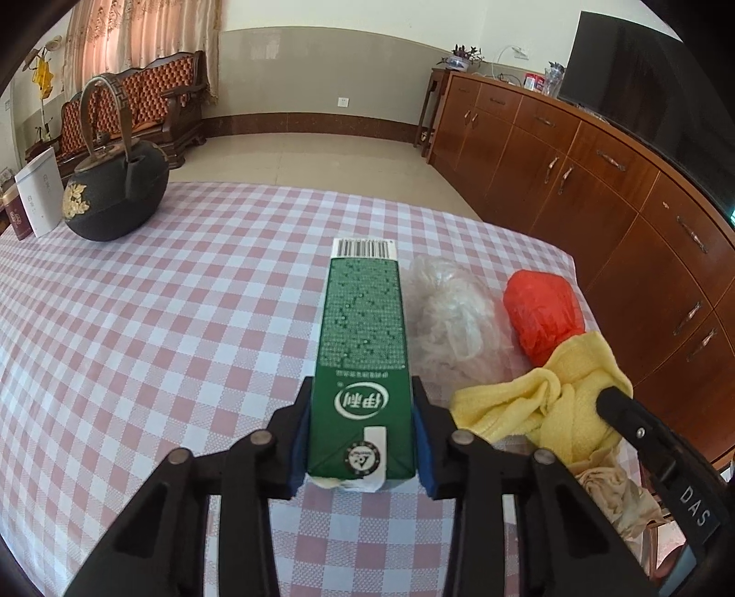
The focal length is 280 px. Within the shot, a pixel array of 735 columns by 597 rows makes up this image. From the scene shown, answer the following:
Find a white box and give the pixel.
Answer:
(41, 193)

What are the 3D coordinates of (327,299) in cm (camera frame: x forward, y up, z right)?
(12.9, 0.6, -1.5)

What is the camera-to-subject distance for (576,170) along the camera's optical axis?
688 millimetres

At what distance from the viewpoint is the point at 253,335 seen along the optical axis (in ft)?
0.573

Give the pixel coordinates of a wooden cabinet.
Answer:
(597, 183)

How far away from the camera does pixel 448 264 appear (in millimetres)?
172

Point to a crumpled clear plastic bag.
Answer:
(450, 317)

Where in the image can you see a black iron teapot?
(114, 193)

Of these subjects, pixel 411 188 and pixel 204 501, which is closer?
pixel 204 501

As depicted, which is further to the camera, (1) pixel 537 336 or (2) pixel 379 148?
(2) pixel 379 148

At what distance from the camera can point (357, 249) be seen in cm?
15.3

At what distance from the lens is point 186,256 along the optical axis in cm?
21.6

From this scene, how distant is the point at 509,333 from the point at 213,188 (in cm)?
35.9

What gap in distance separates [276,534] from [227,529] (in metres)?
0.083

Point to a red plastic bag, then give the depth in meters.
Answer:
(541, 312), 0.155 meters

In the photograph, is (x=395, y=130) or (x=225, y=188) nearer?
(x=225, y=188)

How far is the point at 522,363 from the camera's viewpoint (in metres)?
0.184

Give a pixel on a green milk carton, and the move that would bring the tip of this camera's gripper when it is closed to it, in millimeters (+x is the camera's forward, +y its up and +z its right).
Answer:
(360, 349), offset (-19, 20, 1)

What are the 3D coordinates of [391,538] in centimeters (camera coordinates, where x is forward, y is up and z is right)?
(10.5, -11.2, 1.6)

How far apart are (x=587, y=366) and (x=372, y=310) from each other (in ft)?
0.412

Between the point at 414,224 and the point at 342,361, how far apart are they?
22.5 centimetres

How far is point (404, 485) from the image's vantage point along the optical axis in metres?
0.126

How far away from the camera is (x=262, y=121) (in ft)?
5.972
